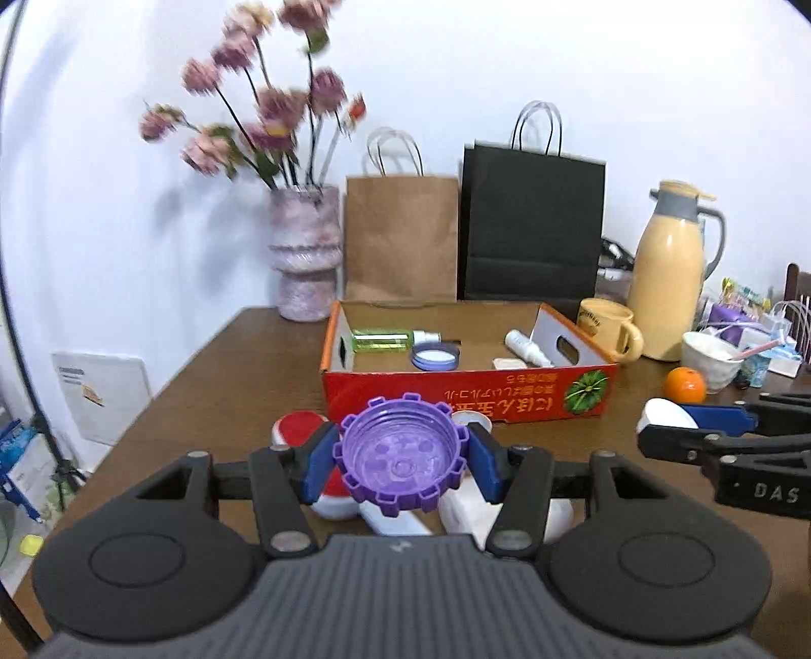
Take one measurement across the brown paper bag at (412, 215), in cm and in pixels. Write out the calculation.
Actual size ~ 20.6 cm
Opposite edges: (345, 214), (458, 217)
Apparent size = sqrt((458 - 345)**2 + (217 - 214)**2) = 113 px
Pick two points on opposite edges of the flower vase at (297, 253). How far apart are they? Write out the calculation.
Actual size ~ 12.3 cm
Opposite edges: (271, 255), (341, 252)
Apparent size = sqrt((341 - 271)**2 + (255 - 252)**2) = 70 px
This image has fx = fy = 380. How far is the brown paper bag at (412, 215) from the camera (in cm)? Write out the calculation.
Depth = focal length * actual size / apparent size = 380 * 20.6 / 113 = 69.3 cm
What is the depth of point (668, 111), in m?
0.595
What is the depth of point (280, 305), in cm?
68.1
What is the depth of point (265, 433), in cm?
36.8
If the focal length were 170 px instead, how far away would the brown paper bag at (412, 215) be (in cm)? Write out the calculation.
Depth = focal length * actual size / apparent size = 170 * 20.6 / 113 = 31.0 cm
